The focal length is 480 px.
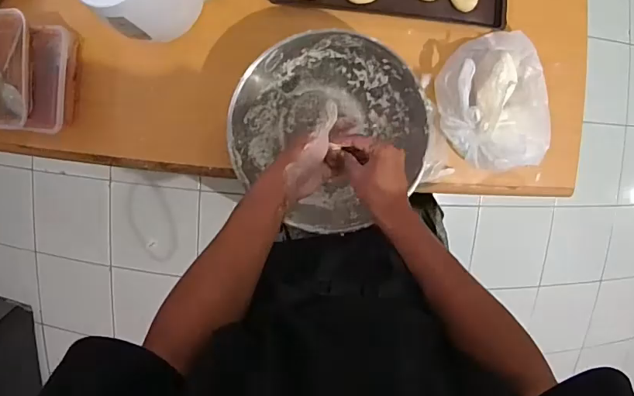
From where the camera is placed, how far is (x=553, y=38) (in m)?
0.679

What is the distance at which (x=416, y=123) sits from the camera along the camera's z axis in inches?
24.98

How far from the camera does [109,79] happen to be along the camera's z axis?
2.228 feet

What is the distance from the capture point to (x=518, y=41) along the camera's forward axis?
2.215 feet

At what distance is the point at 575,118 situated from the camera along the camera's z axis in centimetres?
71.9

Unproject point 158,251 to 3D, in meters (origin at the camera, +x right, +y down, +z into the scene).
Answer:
(-0.511, 0.187, 1.493)

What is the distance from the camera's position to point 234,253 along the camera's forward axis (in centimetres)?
48.3

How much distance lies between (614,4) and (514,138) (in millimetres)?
1220

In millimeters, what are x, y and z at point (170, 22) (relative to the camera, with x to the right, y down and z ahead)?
(-204, -241, 610)

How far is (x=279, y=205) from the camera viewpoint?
1.753ft

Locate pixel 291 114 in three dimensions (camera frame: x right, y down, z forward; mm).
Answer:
(-37, -122, 692)

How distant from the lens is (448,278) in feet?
1.607

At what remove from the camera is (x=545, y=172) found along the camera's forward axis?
736mm
